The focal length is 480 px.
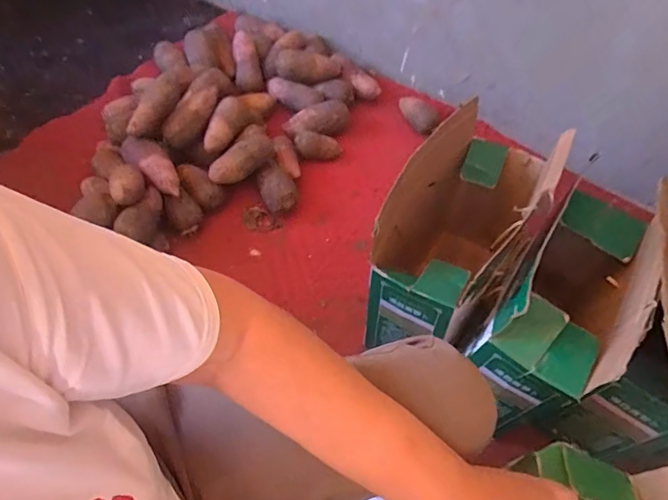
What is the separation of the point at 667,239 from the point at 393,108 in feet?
2.430

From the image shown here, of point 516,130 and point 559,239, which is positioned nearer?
point 559,239

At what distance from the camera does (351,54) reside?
1.264 metres

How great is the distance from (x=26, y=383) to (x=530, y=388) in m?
0.654

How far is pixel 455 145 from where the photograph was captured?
842 mm

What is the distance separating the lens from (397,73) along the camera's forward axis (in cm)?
125.1

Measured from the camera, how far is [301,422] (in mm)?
343

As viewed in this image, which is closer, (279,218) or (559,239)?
(559,239)

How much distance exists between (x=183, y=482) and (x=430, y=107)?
1.040 meters

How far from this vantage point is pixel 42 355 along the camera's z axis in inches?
7.54

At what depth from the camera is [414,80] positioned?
1.248 metres

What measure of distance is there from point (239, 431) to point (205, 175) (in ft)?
2.139

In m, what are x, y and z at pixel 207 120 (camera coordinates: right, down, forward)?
(-0.276, -0.280, 1.031)

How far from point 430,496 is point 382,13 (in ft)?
3.685

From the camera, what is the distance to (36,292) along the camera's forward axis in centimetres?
18.3

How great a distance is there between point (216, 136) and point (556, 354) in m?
0.773

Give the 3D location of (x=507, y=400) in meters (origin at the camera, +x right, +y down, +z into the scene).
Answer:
(0.258, 0.226, 0.732)

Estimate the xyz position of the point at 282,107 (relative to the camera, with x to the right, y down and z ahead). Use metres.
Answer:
(-0.126, -0.338, 1.144)

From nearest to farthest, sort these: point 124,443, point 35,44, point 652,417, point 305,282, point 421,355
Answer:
point 124,443, point 421,355, point 652,417, point 305,282, point 35,44

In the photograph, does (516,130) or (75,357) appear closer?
(75,357)

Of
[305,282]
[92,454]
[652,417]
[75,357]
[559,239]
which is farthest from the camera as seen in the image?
[305,282]

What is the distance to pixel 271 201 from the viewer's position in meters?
0.998

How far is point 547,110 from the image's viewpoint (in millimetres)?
1144
